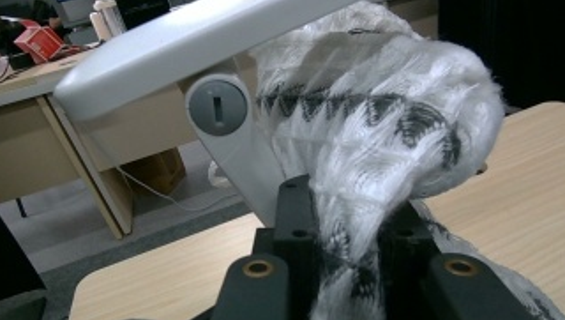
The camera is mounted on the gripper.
The range from the camera to the spot at x=512, y=4 is 1.324 m.
When the spot at x=165, y=174 and the spot at x=433, y=280 are compared by distance to the camera, the closer is the spot at x=433, y=280.
Of the two, the spot at x=216, y=211 and the spot at x=537, y=207, the farther is the spot at x=216, y=211.
The picture puts the spot at x=467, y=168 at a depth of 0.083 m.
The spot at x=537, y=207 and the spot at x=512, y=4 are 1.196 m apart.
The distance from the spot at x=165, y=174 to the spot at x=484, y=251 is 1.810 m.
As far as I can tell, the spot at x=484, y=251 is 0.389 m from the camera.
The vector from the spot at x=216, y=211 to the spot at x=433, y=280 has a length of 1.768 m.
